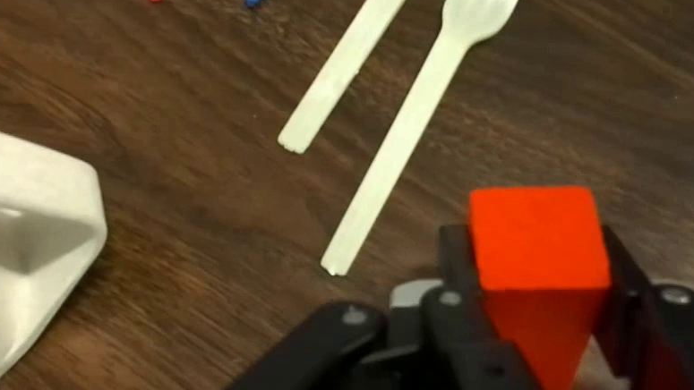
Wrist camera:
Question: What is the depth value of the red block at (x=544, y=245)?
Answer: 5.7 inches.

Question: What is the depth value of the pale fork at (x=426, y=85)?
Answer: 9.0 inches.

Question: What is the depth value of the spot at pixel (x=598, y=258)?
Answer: 5.6 inches.

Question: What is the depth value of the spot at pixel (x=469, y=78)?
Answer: 9.0 inches.

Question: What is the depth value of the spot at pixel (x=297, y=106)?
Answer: 9.1 inches.

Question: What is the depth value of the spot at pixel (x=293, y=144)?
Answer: 8.9 inches.

